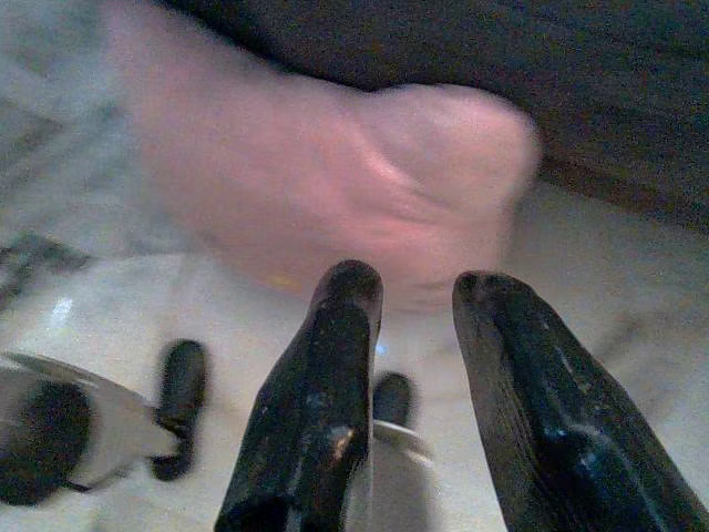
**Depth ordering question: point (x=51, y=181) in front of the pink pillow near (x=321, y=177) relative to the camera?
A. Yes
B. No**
B

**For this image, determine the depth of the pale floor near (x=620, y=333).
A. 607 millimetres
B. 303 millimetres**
A

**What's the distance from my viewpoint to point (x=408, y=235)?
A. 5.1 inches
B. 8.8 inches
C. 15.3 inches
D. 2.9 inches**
C

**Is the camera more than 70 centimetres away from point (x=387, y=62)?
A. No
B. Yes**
A

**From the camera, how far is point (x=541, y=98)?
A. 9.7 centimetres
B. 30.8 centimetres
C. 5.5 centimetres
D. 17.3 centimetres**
B

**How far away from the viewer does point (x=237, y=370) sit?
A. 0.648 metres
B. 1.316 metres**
A

